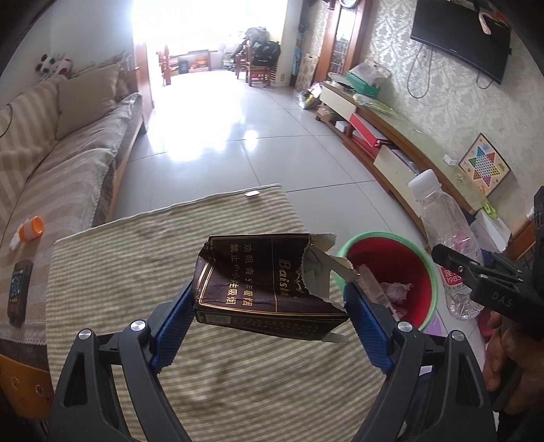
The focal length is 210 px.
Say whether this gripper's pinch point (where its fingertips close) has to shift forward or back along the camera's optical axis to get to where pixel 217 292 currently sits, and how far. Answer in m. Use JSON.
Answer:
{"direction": "back", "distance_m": 0.034}

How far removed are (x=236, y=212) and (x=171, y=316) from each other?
12.19 inches

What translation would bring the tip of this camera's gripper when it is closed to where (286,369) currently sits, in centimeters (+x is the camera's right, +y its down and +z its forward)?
(1.8, 14.7, 9.7)

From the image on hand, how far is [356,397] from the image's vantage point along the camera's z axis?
20.1cm

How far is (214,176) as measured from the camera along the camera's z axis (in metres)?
1.113

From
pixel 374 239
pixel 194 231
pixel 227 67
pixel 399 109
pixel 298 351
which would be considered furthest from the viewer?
pixel 227 67

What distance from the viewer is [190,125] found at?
149.4 cm

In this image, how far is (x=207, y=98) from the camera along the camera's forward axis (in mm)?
1971

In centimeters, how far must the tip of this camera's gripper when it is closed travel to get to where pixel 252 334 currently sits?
16.5

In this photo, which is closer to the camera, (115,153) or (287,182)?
(115,153)

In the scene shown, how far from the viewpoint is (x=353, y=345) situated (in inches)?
9.89

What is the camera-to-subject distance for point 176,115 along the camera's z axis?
5.359 ft

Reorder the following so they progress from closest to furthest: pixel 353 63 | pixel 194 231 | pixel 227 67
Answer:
pixel 194 231, pixel 353 63, pixel 227 67

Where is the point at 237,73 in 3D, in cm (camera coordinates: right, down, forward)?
(-55.3, -247.4, 261.6)

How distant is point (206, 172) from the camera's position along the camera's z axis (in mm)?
1127

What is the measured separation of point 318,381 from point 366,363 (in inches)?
2.97

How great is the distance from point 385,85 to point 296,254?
1.930m

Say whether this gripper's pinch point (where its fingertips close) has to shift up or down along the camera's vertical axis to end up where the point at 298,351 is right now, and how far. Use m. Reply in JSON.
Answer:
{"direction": "down", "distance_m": 0.129}

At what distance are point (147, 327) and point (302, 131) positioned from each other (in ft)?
5.763

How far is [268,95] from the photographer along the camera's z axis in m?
2.142

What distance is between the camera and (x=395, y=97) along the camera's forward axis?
4.004ft

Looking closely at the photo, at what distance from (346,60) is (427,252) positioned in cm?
184.4

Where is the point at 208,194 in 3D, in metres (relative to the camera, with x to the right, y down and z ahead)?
(-0.325, -0.175, 1.026)

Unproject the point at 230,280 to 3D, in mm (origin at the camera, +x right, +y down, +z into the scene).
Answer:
(-22, 26, 104)

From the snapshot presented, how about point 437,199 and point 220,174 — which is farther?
point 220,174

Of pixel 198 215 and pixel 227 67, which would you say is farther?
pixel 227 67

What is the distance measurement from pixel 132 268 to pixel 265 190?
0.292 m
